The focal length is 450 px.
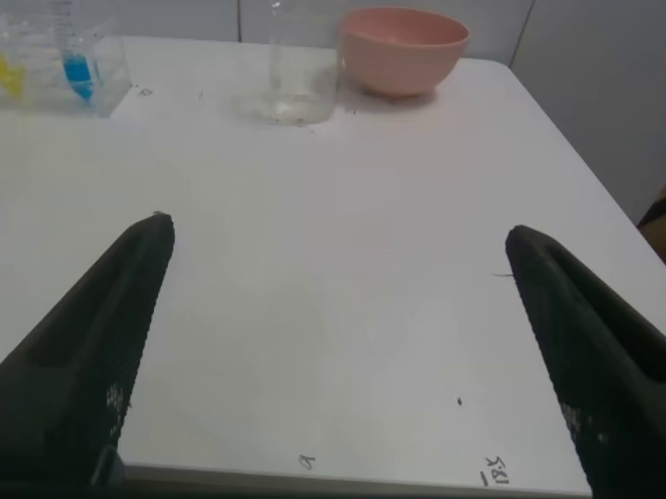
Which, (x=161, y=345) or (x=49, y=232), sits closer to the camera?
(x=161, y=345)

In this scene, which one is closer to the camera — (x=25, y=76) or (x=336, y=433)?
(x=336, y=433)

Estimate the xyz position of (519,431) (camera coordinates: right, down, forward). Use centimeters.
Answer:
(9.7, 9.6, 24.0)

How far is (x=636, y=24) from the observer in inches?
26.31

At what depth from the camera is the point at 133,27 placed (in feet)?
2.051

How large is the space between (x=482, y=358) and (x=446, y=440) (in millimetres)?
60

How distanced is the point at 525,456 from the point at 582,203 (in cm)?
26.0

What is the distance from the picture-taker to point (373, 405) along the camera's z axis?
0.242 metres

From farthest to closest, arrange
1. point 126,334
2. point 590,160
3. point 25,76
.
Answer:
1. point 590,160
2. point 25,76
3. point 126,334

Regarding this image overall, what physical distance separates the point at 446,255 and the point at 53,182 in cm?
32.3

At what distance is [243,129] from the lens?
17.81 inches

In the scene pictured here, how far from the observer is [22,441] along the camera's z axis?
0.060 m

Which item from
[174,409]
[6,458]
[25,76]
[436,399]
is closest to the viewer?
[6,458]

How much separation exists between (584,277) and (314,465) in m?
0.163

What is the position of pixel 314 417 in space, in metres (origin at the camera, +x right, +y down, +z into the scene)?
(-0.010, 0.088, 0.233)

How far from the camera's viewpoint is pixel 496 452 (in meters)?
0.231

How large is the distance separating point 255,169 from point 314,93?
121 mm

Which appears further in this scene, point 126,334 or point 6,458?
point 126,334

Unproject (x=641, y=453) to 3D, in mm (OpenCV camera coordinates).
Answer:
(50, 33, 75)

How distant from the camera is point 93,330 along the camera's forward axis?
79mm

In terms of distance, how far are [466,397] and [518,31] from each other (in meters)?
0.594

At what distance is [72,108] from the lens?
45.2cm

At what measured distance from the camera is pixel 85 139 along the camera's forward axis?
41.2 cm
